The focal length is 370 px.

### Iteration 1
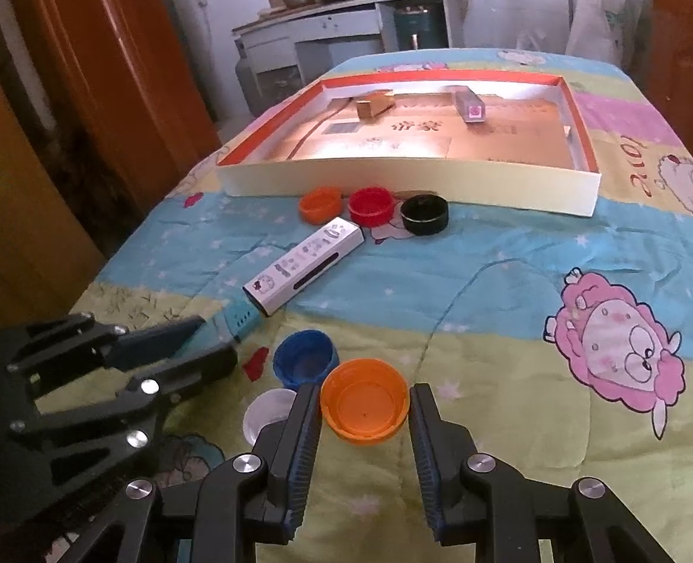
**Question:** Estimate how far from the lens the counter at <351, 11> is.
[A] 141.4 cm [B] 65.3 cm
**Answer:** [A] 141.4 cm

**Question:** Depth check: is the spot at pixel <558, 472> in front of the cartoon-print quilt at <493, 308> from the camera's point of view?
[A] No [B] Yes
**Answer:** [B] Yes

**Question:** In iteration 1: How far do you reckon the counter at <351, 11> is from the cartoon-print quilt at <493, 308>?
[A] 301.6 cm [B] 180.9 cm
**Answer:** [B] 180.9 cm

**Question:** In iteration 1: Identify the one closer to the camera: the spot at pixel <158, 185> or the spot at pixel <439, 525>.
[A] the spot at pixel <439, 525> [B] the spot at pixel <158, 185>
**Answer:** [A] the spot at pixel <439, 525>


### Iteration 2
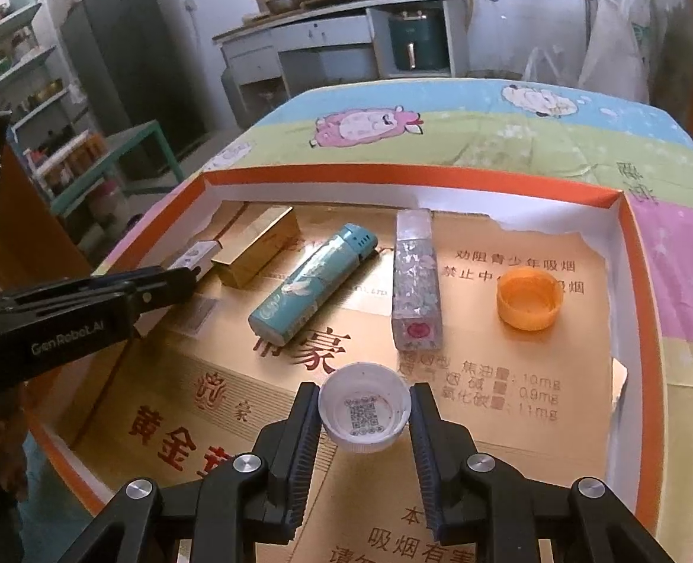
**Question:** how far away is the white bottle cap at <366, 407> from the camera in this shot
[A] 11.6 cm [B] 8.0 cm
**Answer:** [A] 11.6 cm

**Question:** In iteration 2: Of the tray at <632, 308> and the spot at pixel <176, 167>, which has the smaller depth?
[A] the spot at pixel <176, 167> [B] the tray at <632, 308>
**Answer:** [B] the tray at <632, 308>

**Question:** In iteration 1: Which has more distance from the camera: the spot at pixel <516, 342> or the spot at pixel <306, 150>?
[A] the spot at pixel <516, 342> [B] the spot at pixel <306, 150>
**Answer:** [B] the spot at pixel <306, 150>

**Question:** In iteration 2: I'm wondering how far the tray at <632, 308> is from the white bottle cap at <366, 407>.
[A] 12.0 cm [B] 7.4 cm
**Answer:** [A] 12.0 cm

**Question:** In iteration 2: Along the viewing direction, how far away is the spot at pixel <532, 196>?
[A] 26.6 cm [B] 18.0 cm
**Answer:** [B] 18.0 cm

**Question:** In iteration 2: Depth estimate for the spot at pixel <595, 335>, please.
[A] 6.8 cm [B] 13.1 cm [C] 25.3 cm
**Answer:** [B] 13.1 cm

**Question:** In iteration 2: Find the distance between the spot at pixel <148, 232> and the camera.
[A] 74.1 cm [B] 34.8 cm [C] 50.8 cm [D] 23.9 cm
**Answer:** [D] 23.9 cm

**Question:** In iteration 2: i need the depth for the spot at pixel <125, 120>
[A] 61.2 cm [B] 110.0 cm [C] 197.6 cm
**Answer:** [C] 197.6 cm

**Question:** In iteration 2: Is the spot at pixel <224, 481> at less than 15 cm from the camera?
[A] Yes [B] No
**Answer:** [A] Yes

